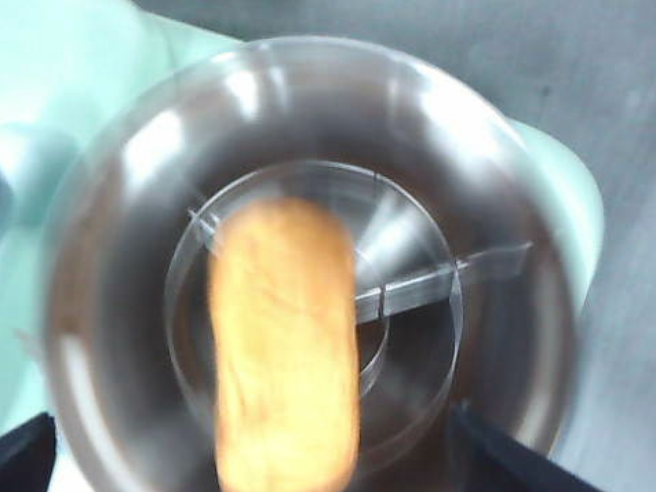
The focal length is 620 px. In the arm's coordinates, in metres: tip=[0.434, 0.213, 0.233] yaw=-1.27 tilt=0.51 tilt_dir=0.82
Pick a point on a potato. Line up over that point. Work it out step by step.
Potato: at (281, 263)
Where the gripper would land: (306, 398)
Error right in the image ≈ -0.008 m
Error up in the image ≈ 0.039 m
Image right, in the arm's axes = (cos(yaw), sin(yaw)) = (cos(-1.27), sin(-1.27)) = (0.296, -0.955)
Image up, in the arm's axes = (-sin(yaw), cos(yaw)) = (0.955, 0.296)
Move = error right * image right + error up * image up = -0.008 * (0.296, -0.955) + 0.039 * (0.955, 0.296) = (0.035, 0.019) m
Target = tip + move = (0.434, 0.213) + (0.035, 0.019) = (0.469, 0.232) m
Distance to move = sqrt(0.035^2 + 0.019^2) = 0.040 m
Lined up before the move (within 0.02 m)? 0.040 >= 0.02, so no
